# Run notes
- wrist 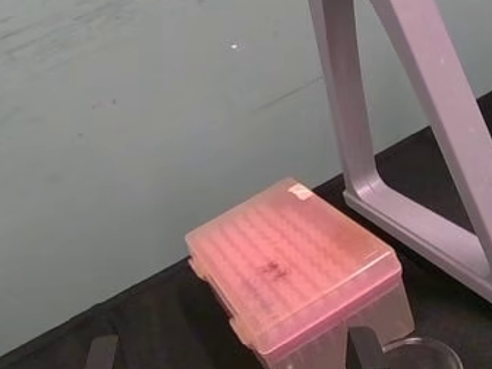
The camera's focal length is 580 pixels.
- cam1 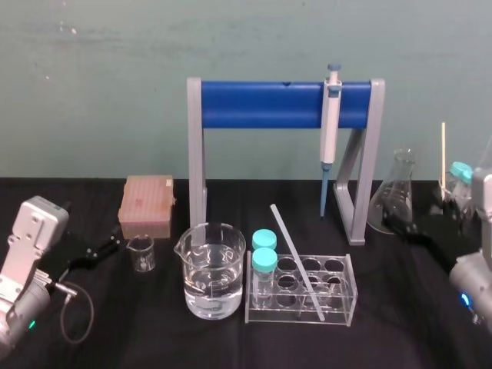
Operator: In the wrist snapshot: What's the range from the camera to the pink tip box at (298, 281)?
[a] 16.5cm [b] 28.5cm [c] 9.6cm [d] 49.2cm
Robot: [b] 28.5cm
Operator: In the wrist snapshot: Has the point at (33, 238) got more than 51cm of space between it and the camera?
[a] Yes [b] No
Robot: [a] Yes
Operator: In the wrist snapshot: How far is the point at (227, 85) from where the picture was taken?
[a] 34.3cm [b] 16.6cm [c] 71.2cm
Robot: [c] 71.2cm
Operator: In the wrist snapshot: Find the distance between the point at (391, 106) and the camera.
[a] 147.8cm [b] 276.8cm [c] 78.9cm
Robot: [c] 78.9cm
